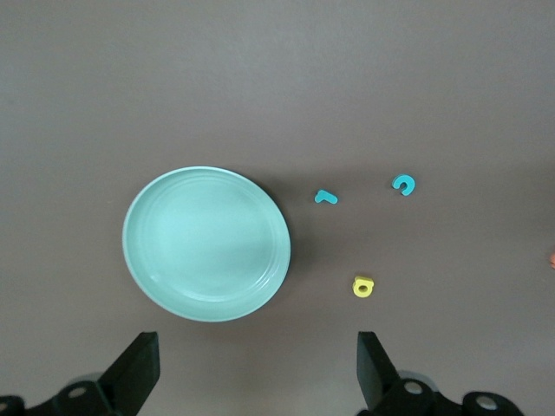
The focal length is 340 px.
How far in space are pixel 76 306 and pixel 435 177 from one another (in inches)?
19.41

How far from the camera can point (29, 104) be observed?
0.377 meters

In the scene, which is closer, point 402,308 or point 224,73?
point 224,73

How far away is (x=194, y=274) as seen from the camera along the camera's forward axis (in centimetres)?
43.1

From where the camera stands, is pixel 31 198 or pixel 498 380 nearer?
pixel 31 198

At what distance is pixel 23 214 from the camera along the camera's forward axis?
41.5cm

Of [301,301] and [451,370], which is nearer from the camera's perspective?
[301,301]

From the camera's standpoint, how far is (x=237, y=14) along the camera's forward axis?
13.76 inches

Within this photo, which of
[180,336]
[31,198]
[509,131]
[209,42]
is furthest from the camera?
[180,336]

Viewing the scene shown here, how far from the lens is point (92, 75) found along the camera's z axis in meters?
0.368

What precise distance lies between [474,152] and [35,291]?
0.583m

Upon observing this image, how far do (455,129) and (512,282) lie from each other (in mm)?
219

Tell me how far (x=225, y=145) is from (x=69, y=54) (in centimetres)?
19.2

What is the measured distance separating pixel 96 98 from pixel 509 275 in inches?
21.61

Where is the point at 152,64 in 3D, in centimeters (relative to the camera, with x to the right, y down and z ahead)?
(-14.0, -16.1, 36.4)

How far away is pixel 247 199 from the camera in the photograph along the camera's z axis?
400 millimetres

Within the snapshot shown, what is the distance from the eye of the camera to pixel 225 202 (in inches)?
15.86

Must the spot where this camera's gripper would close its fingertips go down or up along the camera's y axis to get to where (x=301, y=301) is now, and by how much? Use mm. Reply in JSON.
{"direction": "down", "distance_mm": 56}

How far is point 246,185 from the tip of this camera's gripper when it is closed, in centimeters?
23.9

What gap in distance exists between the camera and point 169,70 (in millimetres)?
366

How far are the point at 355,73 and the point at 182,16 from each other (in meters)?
0.193

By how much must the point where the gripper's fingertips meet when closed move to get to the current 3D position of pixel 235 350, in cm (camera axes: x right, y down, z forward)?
(-5.2, 13.2, 30.5)

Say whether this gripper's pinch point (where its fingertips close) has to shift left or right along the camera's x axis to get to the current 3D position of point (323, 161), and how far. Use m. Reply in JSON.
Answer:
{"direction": "right", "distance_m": 0.060}

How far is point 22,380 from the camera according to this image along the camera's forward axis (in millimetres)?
487

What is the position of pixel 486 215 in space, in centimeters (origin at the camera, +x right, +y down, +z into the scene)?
(25.4, 0.4, 41.0)

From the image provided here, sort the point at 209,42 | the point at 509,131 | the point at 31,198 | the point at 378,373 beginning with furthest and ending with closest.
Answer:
the point at 31,198
the point at 509,131
the point at 209,42
the point at 378,373

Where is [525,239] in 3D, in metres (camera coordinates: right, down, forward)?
(0.309, 0.035, 0.418)
